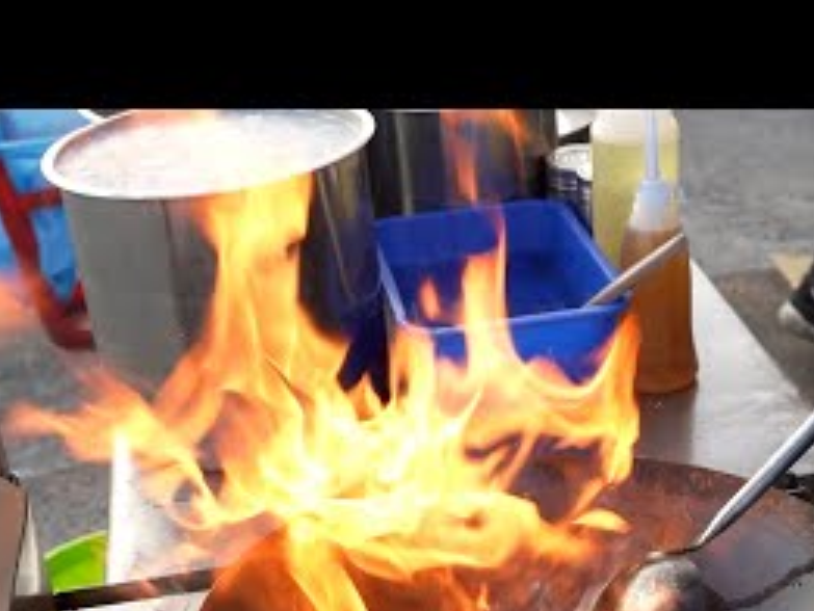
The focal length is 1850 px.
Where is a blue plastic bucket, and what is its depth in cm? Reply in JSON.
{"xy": [528, 279], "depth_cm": 151.4}
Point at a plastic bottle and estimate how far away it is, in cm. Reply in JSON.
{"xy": [659, 288], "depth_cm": 144.6}
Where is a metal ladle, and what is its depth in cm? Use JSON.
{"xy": [675, 590], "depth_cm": 114.6}
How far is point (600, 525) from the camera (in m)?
1.205
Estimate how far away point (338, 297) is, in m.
1.390
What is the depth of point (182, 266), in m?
1.317
